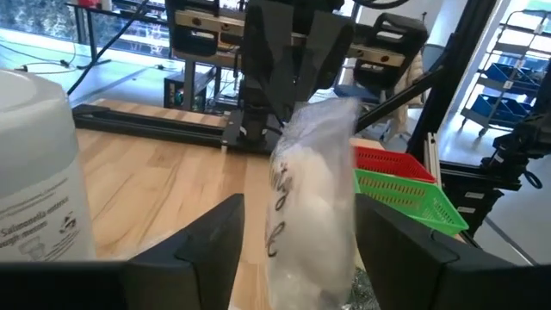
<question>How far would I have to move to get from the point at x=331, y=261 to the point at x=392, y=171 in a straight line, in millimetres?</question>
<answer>555 mm</answer>
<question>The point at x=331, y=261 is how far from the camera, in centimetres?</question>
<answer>9.9 cm</answer>
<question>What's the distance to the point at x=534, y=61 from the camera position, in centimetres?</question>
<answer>351.5 cm</answer>
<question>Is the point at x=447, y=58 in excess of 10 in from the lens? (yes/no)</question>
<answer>yes</answer>
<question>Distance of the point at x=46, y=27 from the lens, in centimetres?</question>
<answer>391.9 cm</answer>
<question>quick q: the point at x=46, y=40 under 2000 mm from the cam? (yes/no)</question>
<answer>no</answer>
